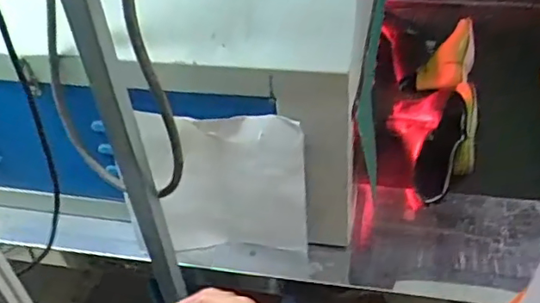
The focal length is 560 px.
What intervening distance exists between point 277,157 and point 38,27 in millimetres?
351

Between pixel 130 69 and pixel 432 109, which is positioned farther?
pixel 432 109

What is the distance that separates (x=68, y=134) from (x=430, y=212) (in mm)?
592

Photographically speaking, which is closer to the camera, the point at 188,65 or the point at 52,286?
the point at 188,65

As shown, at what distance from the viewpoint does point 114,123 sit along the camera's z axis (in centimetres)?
66.1

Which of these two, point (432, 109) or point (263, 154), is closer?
point (263, 154)

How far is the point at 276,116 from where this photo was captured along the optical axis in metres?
0.725

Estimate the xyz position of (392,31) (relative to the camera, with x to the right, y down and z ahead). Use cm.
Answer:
(27.8, -27.3, 127.4)

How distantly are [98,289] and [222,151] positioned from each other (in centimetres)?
39.4

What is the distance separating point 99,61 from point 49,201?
0.432 m

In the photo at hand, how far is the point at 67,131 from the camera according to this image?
82.0 cm

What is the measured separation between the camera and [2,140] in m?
0.872

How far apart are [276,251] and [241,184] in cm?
14.4

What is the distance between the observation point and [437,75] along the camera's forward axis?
1.159 meters

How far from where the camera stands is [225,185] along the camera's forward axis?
822 millimetres

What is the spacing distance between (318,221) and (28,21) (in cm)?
48.9

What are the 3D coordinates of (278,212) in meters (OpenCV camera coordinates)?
(0.013, 0.091, 0.844)

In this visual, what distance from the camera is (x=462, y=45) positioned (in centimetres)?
121.0

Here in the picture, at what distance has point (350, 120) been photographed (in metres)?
0.754

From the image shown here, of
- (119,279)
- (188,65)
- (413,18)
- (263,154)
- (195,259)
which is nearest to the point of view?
(188,65)

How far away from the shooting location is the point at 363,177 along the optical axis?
982mm

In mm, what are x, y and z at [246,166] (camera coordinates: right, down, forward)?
(-33, 21, 797)

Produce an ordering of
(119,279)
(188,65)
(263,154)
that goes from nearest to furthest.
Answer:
1. (188,65)
2. (263,154)
3. (119,279)
